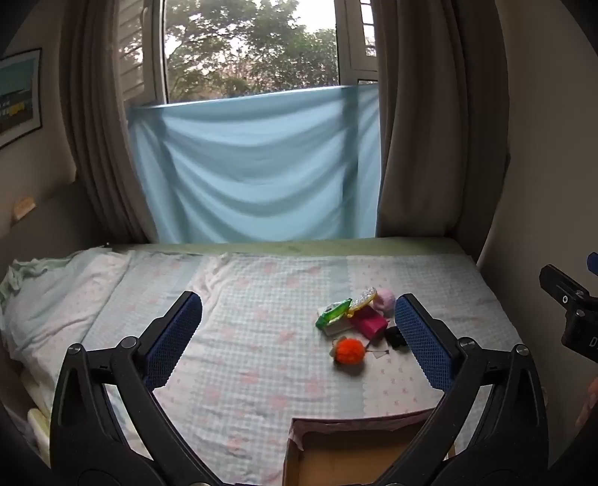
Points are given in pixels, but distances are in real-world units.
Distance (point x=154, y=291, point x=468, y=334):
1.088 m
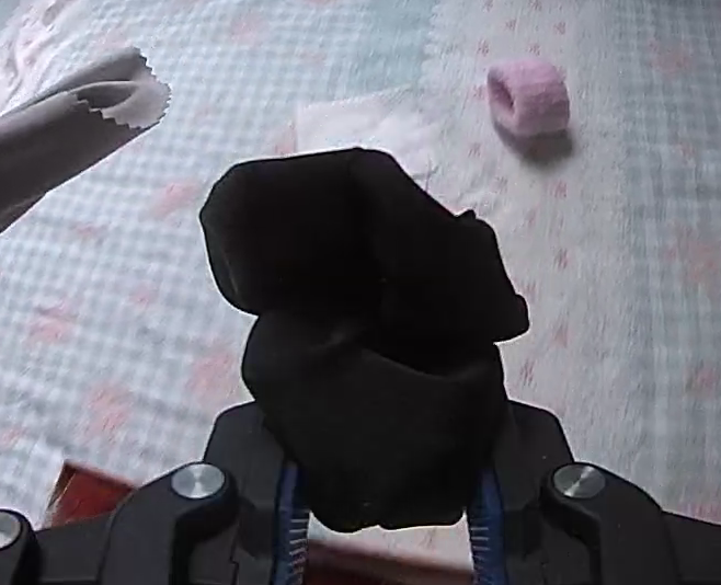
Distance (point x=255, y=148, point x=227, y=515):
0.522 m
